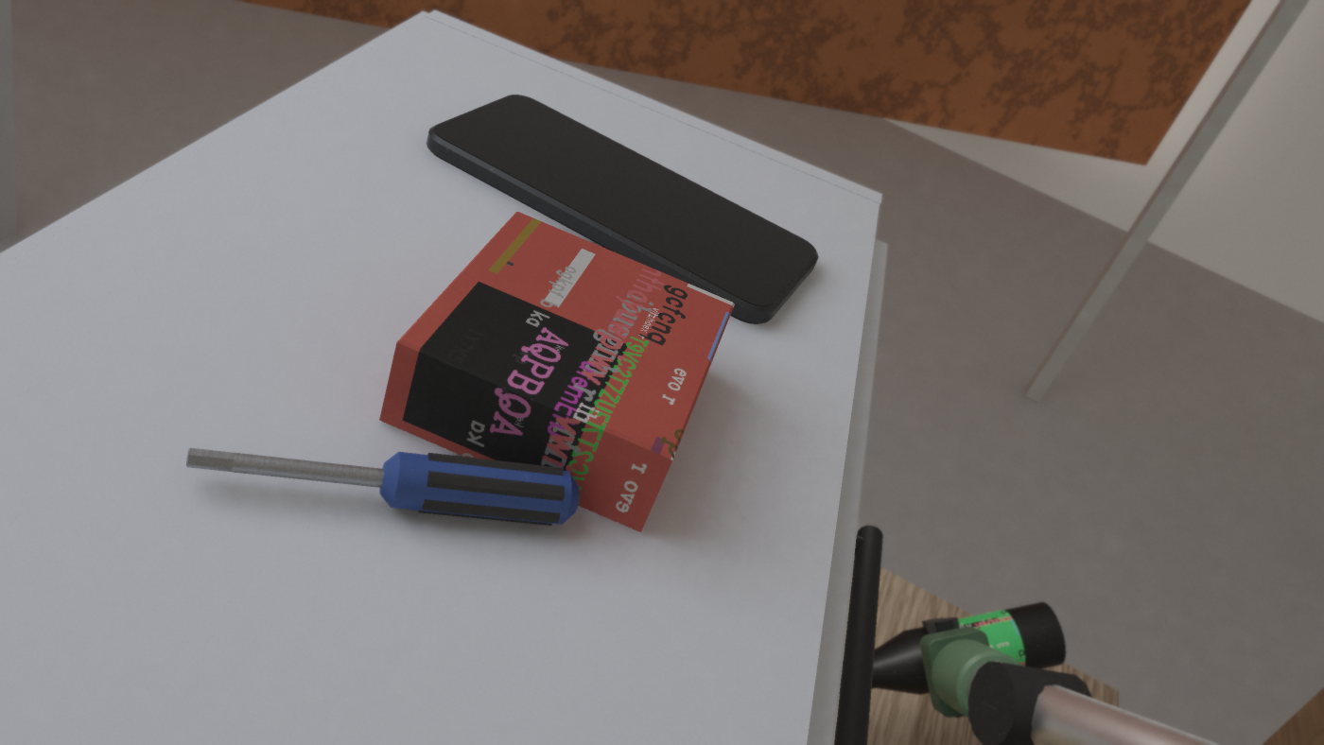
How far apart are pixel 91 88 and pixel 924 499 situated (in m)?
2.397

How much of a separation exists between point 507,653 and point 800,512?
108mm

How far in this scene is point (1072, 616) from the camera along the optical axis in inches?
94.76

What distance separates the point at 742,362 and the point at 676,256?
0.053 metres

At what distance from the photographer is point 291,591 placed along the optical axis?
0.782ft

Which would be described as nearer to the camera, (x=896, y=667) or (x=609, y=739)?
(x=609, y=739)

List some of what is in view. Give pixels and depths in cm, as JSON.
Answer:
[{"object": "box", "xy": [560, 364], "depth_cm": 28.8}, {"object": "phone", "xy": [627, 202], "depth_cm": 42.1}]

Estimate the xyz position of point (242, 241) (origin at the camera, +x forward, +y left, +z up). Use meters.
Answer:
(0.335, 0.131, 0.041)

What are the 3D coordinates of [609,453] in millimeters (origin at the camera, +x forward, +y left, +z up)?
(277, 14, -21)

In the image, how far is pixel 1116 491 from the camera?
2893 mm

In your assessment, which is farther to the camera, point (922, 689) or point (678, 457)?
point (922, 689)

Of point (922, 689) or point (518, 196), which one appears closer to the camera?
point (518, 196)

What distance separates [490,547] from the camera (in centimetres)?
26.7

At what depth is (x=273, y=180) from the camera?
36.8 cm

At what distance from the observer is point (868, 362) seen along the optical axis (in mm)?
430

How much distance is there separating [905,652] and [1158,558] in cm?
200.6

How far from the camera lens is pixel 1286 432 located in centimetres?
352.9

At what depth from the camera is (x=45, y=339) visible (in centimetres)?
27.5
